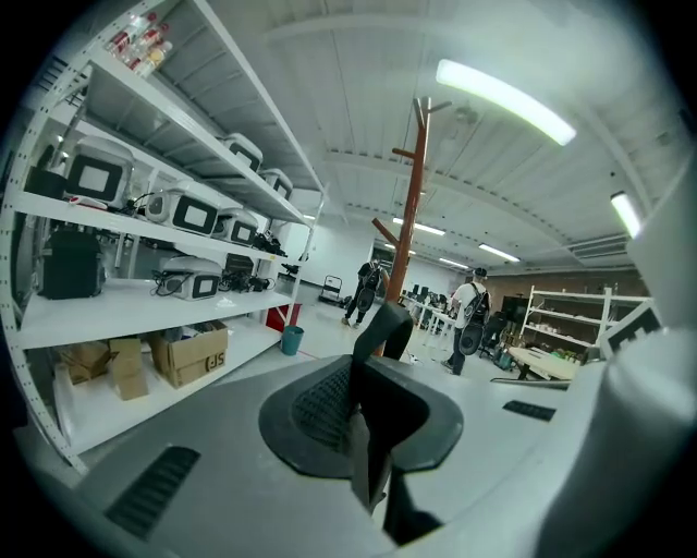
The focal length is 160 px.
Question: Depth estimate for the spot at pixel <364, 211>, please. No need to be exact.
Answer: Roughly 4.28 m from the viewpoint.

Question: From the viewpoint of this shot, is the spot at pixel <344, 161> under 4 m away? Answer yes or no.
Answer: yes

